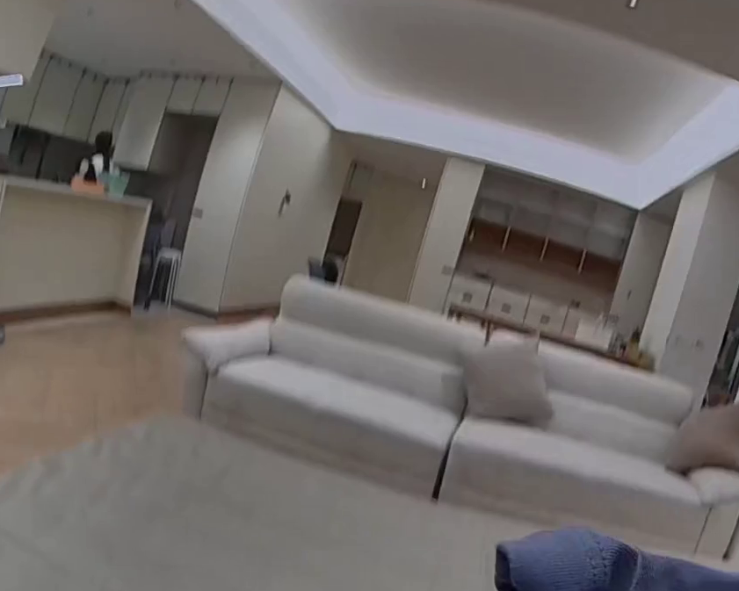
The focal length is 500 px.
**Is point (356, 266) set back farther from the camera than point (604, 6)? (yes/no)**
yes

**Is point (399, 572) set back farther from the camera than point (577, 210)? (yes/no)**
no

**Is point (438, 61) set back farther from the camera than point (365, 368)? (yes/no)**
yes

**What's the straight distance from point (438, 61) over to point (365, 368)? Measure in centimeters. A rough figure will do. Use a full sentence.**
Taking depth into account, point (438, 61) and point (365, 368) are 282 centimetres apart.

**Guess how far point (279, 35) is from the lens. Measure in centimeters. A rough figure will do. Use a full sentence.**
The image puts point (279, 35) at a depth of 423 centimetres.

